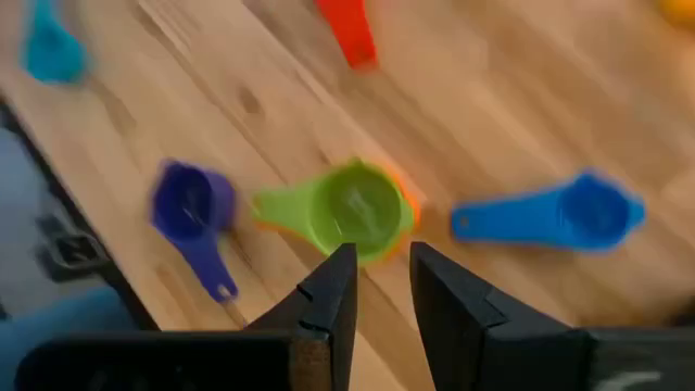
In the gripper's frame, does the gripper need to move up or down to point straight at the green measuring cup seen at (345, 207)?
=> down
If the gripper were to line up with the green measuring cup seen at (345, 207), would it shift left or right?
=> left
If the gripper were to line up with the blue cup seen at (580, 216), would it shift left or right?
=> right
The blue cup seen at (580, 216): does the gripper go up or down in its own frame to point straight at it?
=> down
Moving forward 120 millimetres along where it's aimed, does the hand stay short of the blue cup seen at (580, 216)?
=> yep
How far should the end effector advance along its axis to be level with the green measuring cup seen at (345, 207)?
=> about 19.2 centimetres
